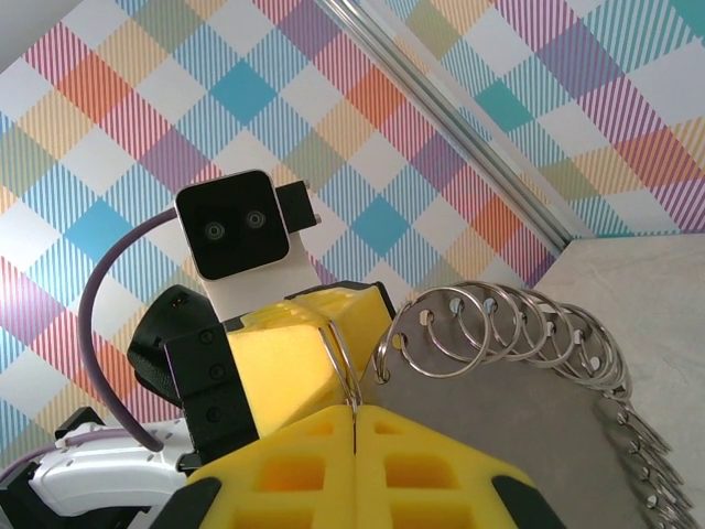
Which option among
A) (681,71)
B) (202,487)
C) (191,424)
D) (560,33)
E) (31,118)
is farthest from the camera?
(31,118)

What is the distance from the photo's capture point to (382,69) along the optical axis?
0.83 metres

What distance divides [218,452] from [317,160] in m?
0.69

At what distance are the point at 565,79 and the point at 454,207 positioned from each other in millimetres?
317

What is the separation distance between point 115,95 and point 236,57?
0.713 feet

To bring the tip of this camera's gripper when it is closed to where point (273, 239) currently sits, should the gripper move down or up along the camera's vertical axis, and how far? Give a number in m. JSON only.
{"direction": "up", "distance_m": 0.047}

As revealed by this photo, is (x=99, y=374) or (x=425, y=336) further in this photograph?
(x=99, y=374)

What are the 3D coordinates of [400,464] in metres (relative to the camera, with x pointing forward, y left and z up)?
(0.071, -0.009, -0.033)

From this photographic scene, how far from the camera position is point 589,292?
2.279 ft

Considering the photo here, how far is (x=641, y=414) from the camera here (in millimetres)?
476

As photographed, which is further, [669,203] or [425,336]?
[669,203]

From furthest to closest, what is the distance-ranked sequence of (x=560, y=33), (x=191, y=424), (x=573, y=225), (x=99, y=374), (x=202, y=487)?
(x=573, y=225) → (x=560, y=33) → (x=99, y=374) → (x=191, y=424) → (x=202, y=487)

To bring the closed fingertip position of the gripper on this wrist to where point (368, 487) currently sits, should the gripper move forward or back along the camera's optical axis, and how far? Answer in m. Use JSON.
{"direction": "back", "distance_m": 0.032}

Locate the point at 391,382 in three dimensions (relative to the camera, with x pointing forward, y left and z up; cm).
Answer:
(10.4, -1.1, -2.8)

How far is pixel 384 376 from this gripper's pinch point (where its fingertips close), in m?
0.02

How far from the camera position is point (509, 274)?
0.89 metres

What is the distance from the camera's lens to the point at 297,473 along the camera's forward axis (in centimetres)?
7.2

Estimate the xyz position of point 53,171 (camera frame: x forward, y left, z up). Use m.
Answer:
(0.717, 0.491, 0.158)

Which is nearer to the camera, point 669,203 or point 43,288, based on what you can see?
point 669,203

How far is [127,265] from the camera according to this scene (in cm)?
74.2

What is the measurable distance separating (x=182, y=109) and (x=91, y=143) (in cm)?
16.1

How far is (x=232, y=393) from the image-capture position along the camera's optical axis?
174 millimetres

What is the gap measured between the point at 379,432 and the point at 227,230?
0.13 meters

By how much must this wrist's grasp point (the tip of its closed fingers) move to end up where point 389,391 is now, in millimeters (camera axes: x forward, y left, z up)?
(11, -9, 5)

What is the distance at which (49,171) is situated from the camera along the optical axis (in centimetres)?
71.6

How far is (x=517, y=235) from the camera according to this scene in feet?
2.94
